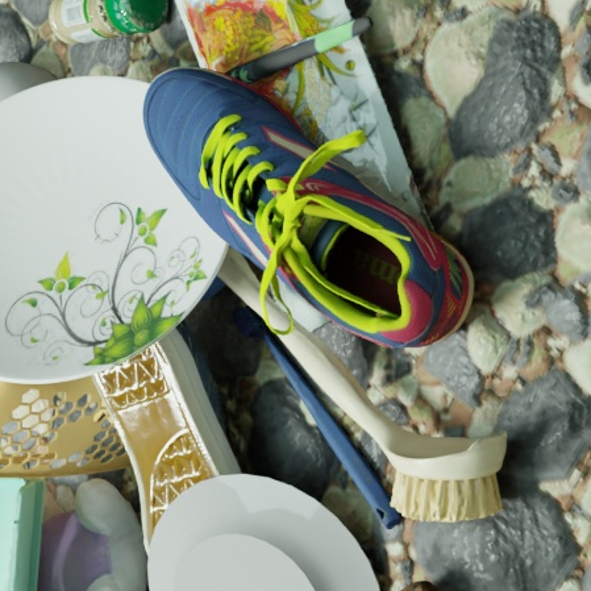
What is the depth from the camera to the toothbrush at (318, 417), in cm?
77.7
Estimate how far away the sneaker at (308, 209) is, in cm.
68.0
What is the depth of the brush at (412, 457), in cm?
72.5
